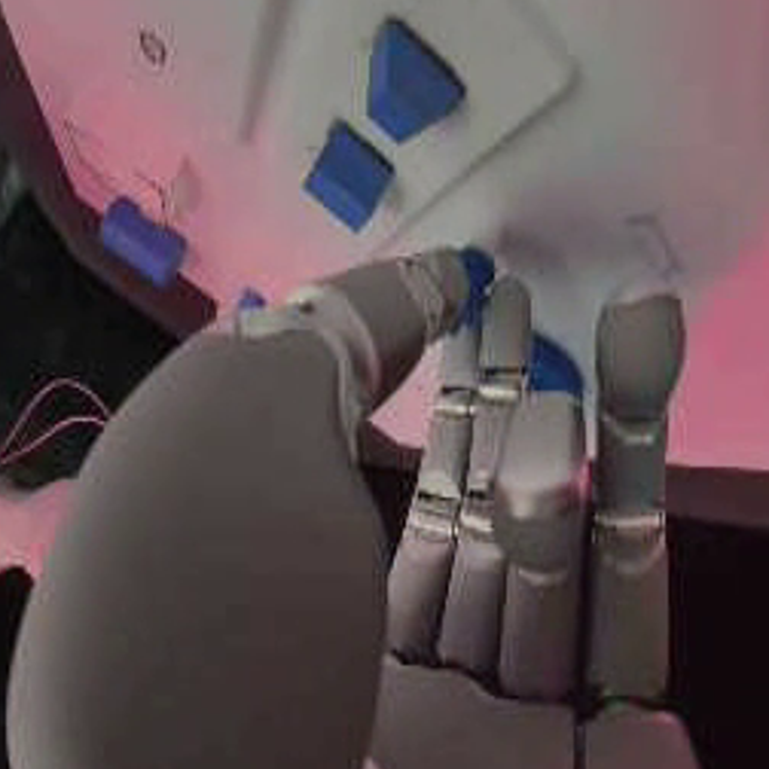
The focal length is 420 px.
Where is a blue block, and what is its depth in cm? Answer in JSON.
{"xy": [410, 86], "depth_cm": 7.7}
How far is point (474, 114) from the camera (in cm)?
8.5
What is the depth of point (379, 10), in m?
0.075
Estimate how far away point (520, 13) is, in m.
0.063
